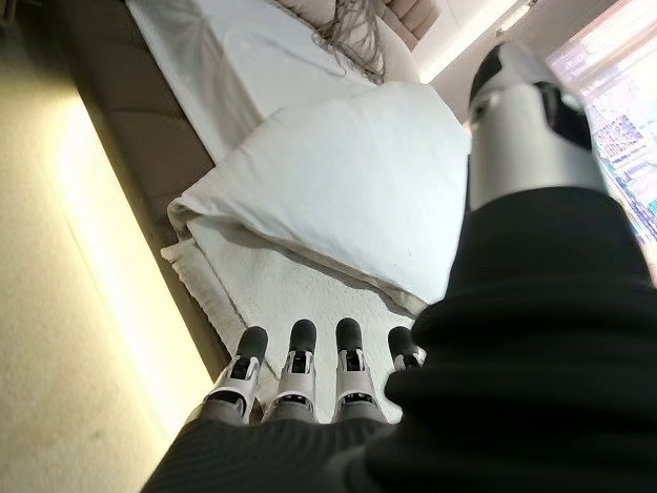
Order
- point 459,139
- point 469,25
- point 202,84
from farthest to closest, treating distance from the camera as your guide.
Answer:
point 469,25
point 459,139
point 202,84

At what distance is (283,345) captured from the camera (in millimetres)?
456

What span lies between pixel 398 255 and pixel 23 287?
0.589 meters

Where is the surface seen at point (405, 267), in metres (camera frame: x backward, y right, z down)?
(-0.509, 0.122, 0.032)

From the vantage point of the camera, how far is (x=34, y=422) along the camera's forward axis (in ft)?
1.401

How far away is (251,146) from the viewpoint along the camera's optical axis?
0.511 metres

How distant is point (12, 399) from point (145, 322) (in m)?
0.201

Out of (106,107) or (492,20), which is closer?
(106,107)

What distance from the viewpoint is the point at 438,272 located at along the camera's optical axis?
21.90 inches

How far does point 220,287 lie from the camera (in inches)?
19.17

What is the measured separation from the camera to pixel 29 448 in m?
0.409

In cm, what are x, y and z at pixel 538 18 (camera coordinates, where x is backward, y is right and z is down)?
(-226.2, 144.9, -157.4)

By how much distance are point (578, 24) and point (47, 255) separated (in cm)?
315.5

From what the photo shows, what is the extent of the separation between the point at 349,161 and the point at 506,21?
260.4 centimetres

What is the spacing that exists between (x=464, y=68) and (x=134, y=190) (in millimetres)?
2864

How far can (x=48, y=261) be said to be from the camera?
53.3 centimetres

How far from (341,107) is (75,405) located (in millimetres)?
679

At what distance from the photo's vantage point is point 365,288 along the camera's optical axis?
19.96 inches

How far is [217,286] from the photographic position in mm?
488

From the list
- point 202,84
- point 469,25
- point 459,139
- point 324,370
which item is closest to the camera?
point 324,370

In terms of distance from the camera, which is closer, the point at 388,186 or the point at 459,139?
the point at 388,186

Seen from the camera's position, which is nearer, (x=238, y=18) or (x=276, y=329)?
(x=276, y=329)

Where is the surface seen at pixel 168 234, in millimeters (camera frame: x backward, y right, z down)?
(-538, -268, -21)
